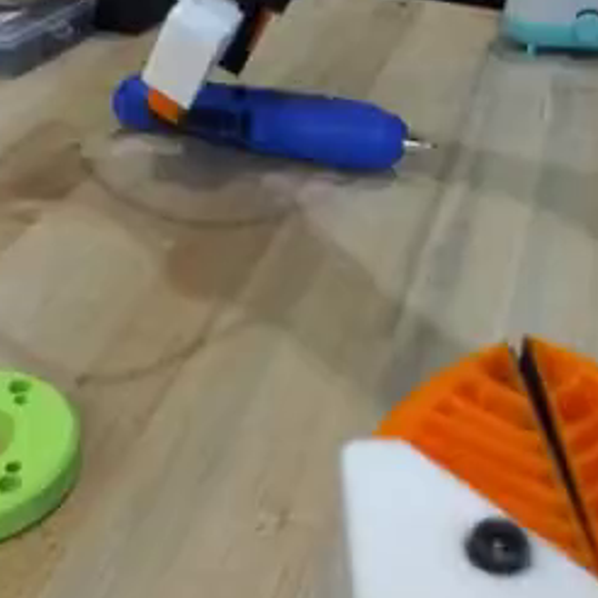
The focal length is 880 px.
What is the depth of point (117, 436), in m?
0.39
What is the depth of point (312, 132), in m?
0.58
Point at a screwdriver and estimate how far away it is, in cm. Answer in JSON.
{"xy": [339, 132], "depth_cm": 58.1}
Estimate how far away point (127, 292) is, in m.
0.48
